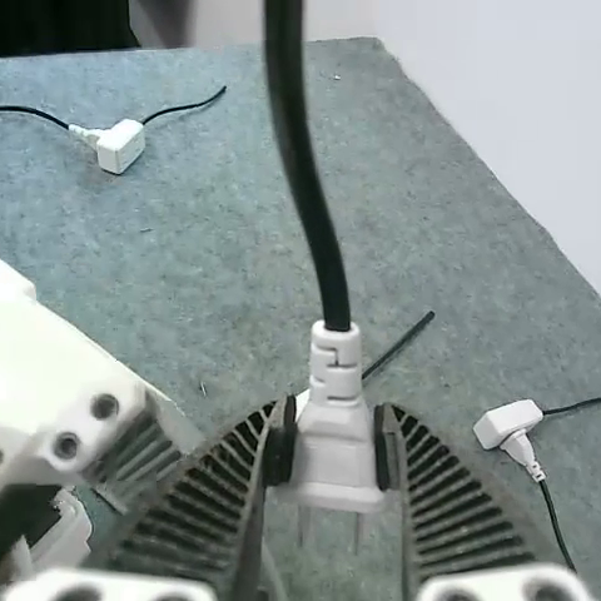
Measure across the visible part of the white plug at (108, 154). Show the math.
Physical span ≈ 3.5 cm
Edge pixels: (106, 130), (110, 172)
Span in the image = √((110 − 106)² + (172 − 130)²) = 42 px
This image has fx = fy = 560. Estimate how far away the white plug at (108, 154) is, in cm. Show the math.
Distance from the camera = focal length × physical span / span in the image = 560 × 3.5 / 42 = 46.7 cm
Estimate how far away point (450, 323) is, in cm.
49.8
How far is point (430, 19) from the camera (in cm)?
68.3
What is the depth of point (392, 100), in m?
0.658
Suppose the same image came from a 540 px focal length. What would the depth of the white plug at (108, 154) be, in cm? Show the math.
Distance from the camera = focal length × physical span / span in the image = 540 × 3.5 / 42 = 45.0 cm
